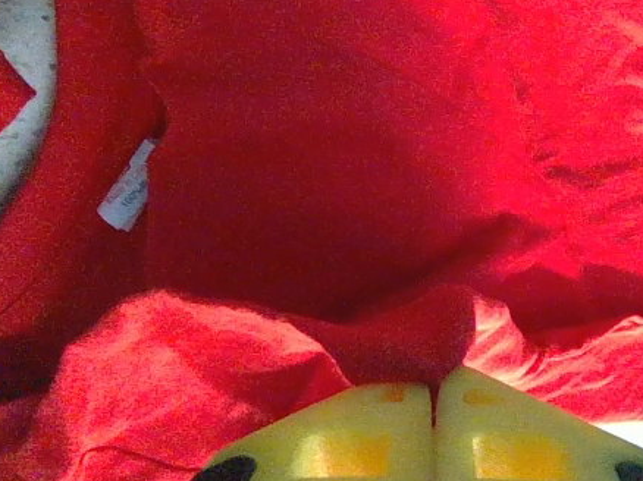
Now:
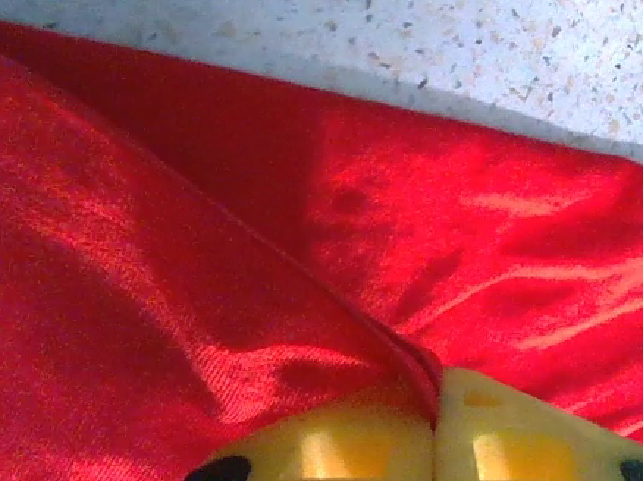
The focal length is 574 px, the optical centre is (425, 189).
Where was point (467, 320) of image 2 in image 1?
[603, 101]
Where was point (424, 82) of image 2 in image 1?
out of view
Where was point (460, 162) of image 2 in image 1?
out of view
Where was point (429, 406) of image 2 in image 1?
on the gripper
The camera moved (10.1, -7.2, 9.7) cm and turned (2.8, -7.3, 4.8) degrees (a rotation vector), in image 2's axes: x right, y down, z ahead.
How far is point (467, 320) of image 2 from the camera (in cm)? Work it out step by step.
Match in image 1: (603, 101)
Lens distortion: small
Without the rotation = (603, 101) rotated by (-2.8, 7.3, -4.8) degrees = (678, 108)
Disparity in y = 108 - 320 = -212 px
Pixels from centre = 108 - 189 = -81 px
Depth = (focal length × move down - pixels from centre × move ahead) / disparity = (574 × (-7.2) - (-81) × 9.7) / (-212) = (-4132.8 - (-785.7)) / (-212) = -3347.1 / (-212) = 15.8 cm
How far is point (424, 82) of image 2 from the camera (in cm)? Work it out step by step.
Match in image 1: out of view, so can't triangulate
Estimated depth ≈ 14.0 cm
